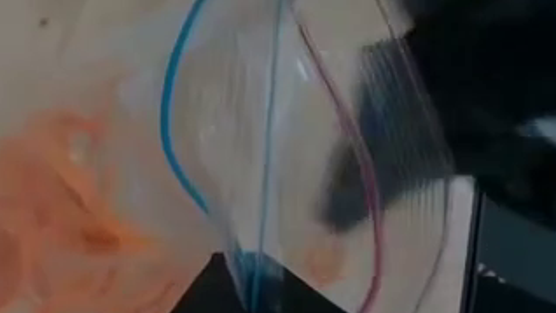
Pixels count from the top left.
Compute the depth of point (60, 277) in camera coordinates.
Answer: ~25.4 centimeters
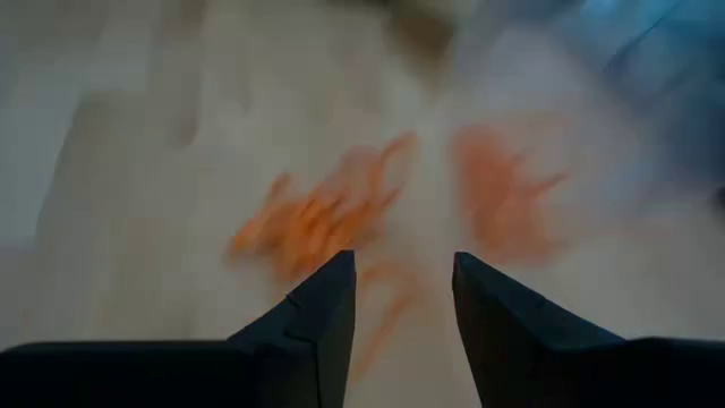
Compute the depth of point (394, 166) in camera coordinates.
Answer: ~31.7 centimeters
